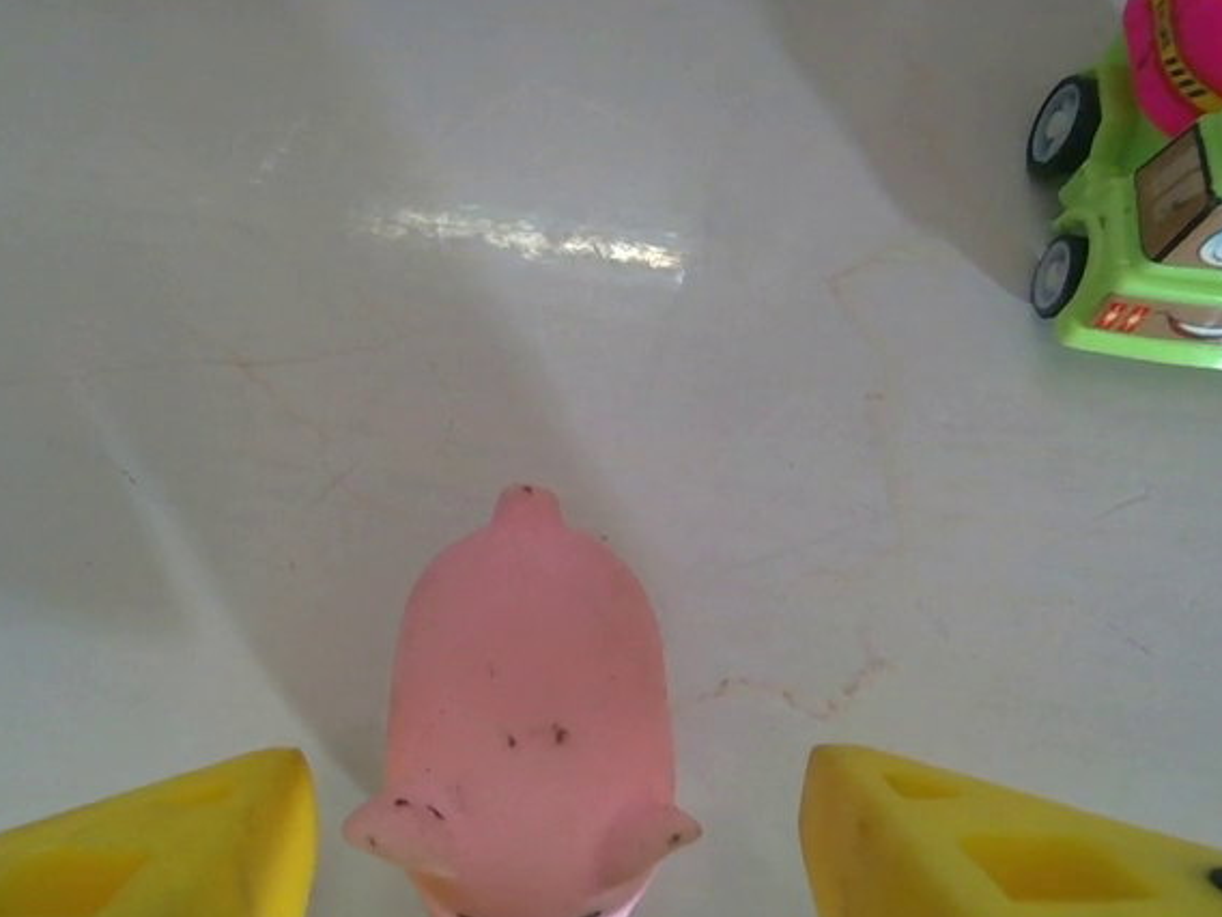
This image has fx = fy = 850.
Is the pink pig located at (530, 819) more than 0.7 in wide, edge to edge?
yes

